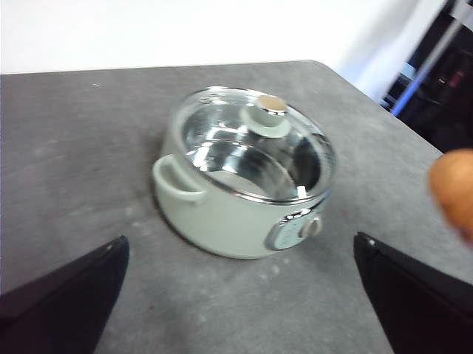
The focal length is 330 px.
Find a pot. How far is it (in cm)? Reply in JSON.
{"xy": [244, 169], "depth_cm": 57.4}
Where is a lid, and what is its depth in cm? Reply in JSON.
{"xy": [270, 156], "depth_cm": 56.9}
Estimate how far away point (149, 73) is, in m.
0.77
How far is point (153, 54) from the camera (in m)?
0.78
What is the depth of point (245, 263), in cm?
47.4
